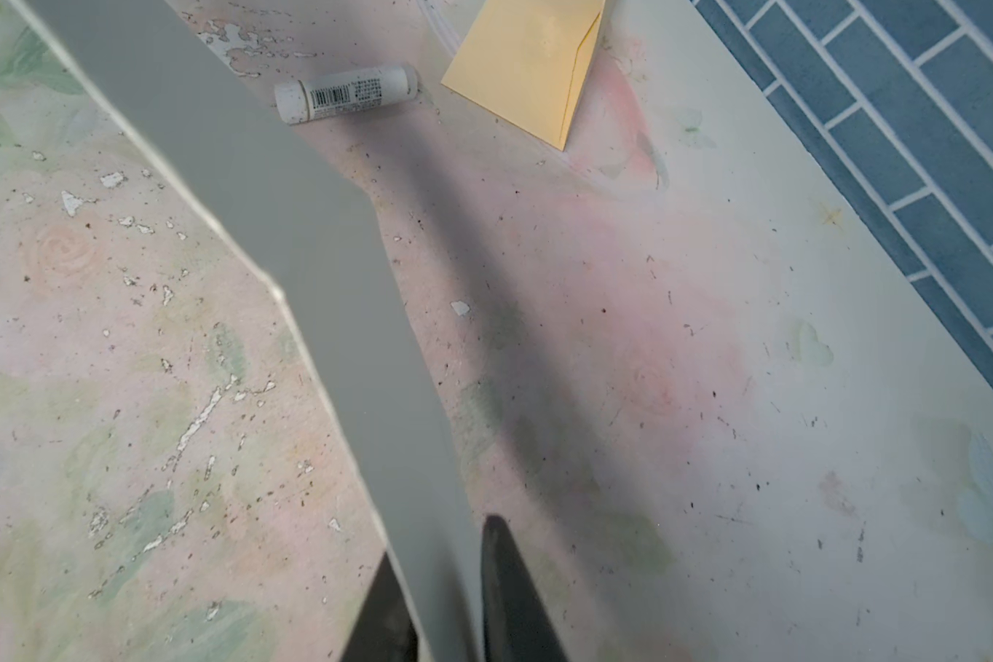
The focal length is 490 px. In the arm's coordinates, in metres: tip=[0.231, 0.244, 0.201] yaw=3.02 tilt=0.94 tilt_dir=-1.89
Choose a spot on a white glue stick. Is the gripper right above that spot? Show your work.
White glue stick: pixel (346, 95)
Where the gripper would land: (439, 545)
Offset right in the image ≈ -0.022 m
Offset up in the image ≈ 0.250 m
Image right, in the arm's axes = (cos(yaw), sin(yaw)) = (cos(3.02), sin(3.02)) = (-0.993, 0.121)
Image up, in the arm's axes = (-sin(yaw), cos(yaw)) = (-0.121, -0.993)
Move = offset right * image right + offset up * image up = -0.022 * (-0.993, 0.121) + 0.250 * (-0.121, -0.993) = (-0.008, -0.251) m
Goal = tip + move = (0.231, 0.244) + (-0.008, -0.251) = (0.223, -0.007) m
Length of the move = sqrt((-0.008)^2 + (-0.251)^2) = 0.251 m
Lined up (within 0.02 m)? 0.251 >= 0.02, so no
